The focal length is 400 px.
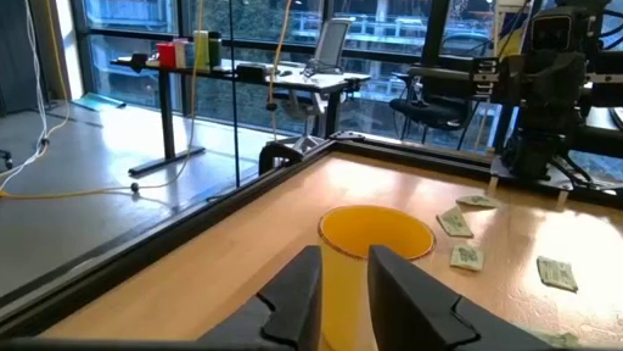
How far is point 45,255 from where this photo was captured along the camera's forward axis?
164.3cm

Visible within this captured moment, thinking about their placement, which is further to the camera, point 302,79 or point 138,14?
point 138,14

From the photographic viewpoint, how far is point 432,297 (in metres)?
0.073

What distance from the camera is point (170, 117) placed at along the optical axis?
2.649m

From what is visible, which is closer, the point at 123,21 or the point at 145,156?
the point at 145,156

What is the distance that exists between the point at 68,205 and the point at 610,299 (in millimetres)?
2327

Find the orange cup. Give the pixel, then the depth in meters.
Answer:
(349, 289), 0.265 meters

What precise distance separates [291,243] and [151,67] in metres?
2.063

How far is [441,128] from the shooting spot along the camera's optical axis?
259.2cm

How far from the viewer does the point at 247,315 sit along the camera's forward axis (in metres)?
0.065

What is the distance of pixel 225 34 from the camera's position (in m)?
3.440

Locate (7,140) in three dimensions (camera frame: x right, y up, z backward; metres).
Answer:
(-2.329, 0.267, -2.928)

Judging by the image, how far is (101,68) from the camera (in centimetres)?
409.1

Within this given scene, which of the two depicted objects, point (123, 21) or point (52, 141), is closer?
point (52, 141)

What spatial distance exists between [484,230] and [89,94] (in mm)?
4624

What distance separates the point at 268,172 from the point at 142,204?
68.76 inches

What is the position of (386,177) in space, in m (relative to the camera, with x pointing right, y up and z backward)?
(0.131, -0.004, -0.700)

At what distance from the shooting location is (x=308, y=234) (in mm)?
485
